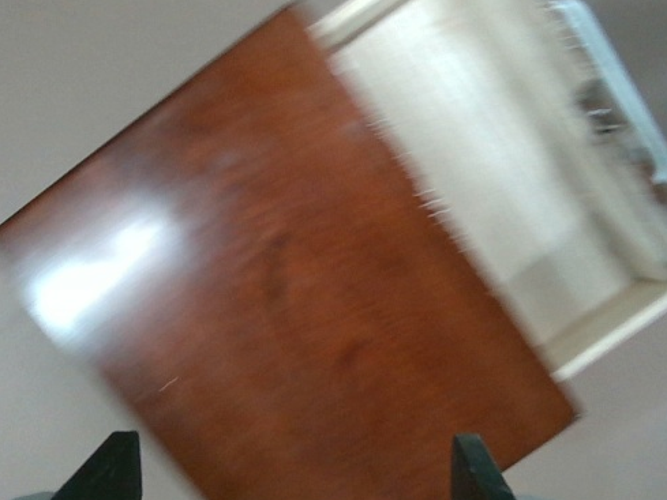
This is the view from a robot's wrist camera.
For this image, is the camera closer to the point at (x=464, y=386) or not, when compared with the point at (x=629, y=424)? Reply YES or NO.
YES
Quick check: how far is the point at (x=358, y=497) from the box lid @ (x=285, y=324)? In millimeters, please.
137 millimetres
Which is farther from the spot the photo was taken from, the point at (x=40, y=224) or the point at (x=122, y=482)?
the point at (x=40, y=224)
Give me the range from the camera to the box lid @ (x=285, y=324). In millimeters, please.
354 millimetres
240 millimetres: is the point at (x=33, y=47) farther than that from the camera? Reply YES or NO.
YES
